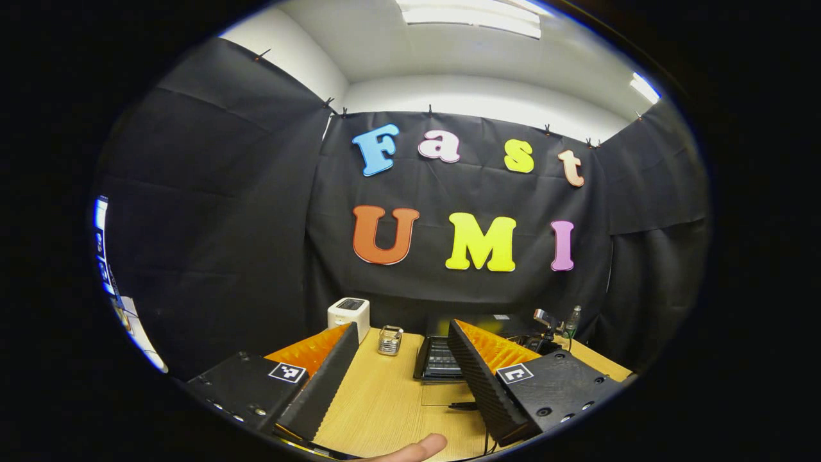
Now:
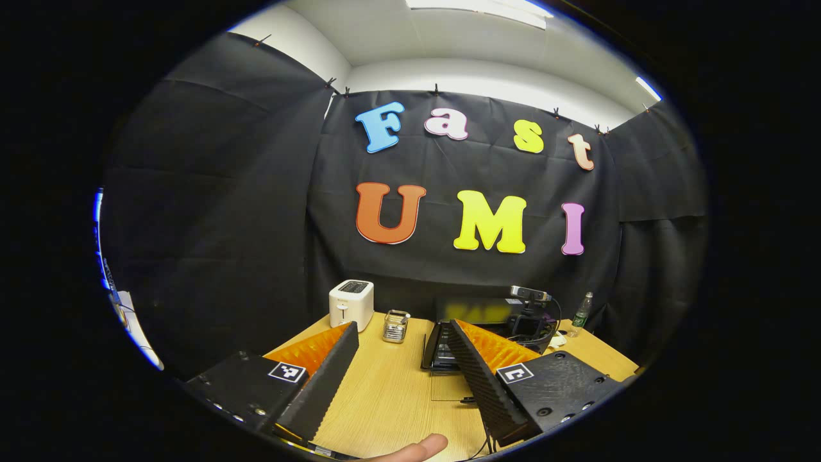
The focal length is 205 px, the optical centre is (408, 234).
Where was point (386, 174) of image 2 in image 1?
[381, 197]
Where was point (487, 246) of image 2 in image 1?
[478, 266]
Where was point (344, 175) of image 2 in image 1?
[341, 197]
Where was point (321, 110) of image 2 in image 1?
[320, 131]
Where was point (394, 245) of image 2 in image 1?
[389, 265]
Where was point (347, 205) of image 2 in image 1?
[344, 227]
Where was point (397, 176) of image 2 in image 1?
[392, 199]
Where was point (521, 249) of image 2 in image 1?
[511, 267]
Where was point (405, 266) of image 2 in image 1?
[399, 285]
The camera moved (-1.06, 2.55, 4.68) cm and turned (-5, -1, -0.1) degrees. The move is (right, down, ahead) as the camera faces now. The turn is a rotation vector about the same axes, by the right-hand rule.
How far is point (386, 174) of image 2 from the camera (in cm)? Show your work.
Same point in image 1: (381, 197)
Lens distortion: too large to triangulate
Estimated depth ≈ 89.2 cm
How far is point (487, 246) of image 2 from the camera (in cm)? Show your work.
Same point in image 1: (478, 266)
Lens distortion: small
With the camera's turn undone = (478, 266) rotated by (5, 1, 0.1) degrees = (481, 248)
Disparity in x = 481 − 487 = -6 px, too small to triangulate
Estimated depth ≈ 82.6 cm
